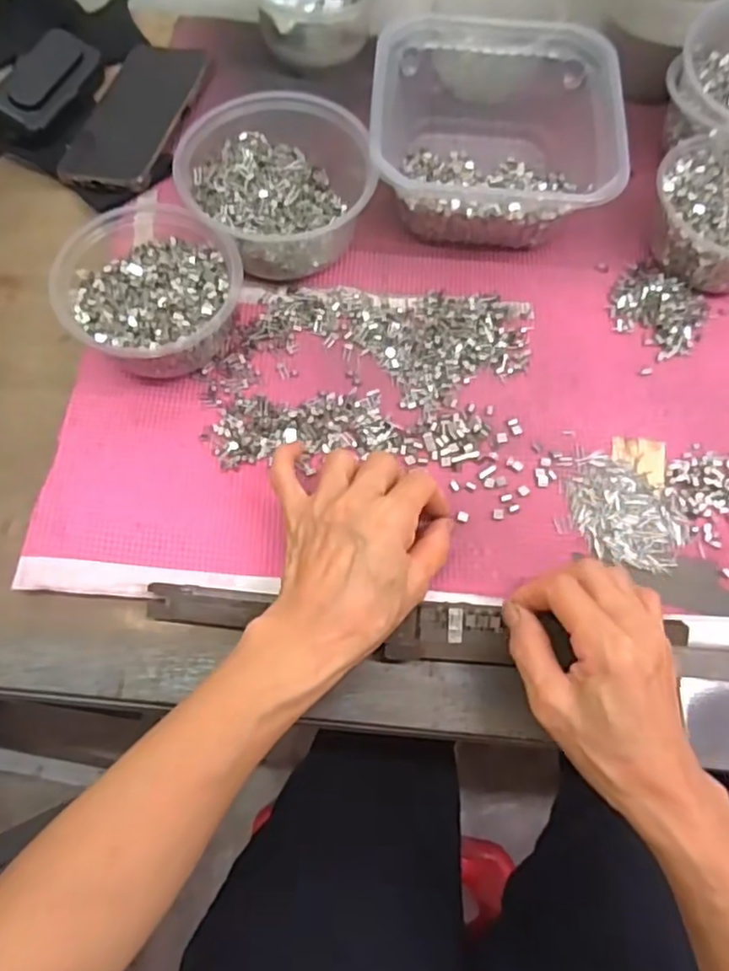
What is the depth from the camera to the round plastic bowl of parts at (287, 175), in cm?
47.1
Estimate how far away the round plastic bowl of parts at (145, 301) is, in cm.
43.2
